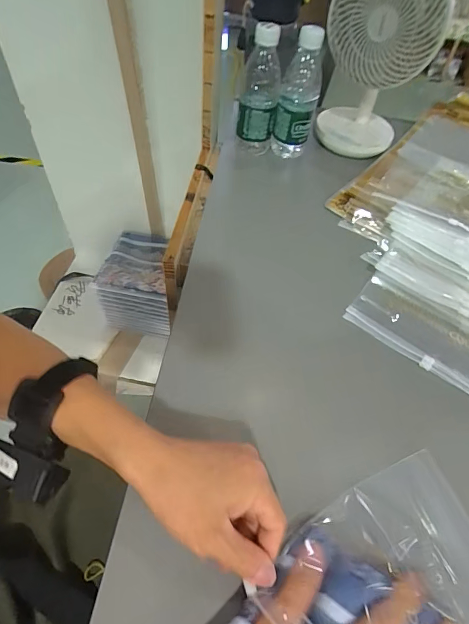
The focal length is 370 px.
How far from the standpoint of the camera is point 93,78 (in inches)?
21.69

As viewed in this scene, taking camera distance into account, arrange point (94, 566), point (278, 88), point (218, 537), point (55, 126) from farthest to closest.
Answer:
point (55, 126) → point (278, 88) → point (94, 566) → point (218, 537)

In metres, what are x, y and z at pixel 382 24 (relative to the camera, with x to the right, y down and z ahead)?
(0.201, -0.390, 0.506)

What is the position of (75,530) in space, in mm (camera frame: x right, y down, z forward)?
(-165, 227, 387)

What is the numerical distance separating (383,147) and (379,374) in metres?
0.426

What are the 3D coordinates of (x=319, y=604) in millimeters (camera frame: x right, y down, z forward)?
(61, 210, 267)

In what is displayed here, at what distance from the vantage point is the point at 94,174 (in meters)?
0.780

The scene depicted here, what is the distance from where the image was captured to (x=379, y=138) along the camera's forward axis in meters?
0.633

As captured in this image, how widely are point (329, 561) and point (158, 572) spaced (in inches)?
5.20

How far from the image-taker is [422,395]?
0.404 metres

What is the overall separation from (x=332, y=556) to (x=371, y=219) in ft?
1.412

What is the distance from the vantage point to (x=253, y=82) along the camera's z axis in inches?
22.26

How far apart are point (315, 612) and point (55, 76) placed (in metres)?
0.723

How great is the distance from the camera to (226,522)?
10.34 inches

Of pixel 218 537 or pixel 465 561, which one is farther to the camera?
pixel 465 561

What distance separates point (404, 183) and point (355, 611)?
0.555 m

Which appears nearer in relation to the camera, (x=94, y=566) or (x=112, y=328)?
(x=94, y=566)

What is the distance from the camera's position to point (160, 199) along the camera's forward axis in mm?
889

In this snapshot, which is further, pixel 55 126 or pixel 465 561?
pixel 55 126

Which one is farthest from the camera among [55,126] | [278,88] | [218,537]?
[55,126]

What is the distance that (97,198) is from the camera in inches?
32.67

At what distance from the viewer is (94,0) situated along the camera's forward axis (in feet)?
1.172

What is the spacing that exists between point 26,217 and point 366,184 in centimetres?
142.8
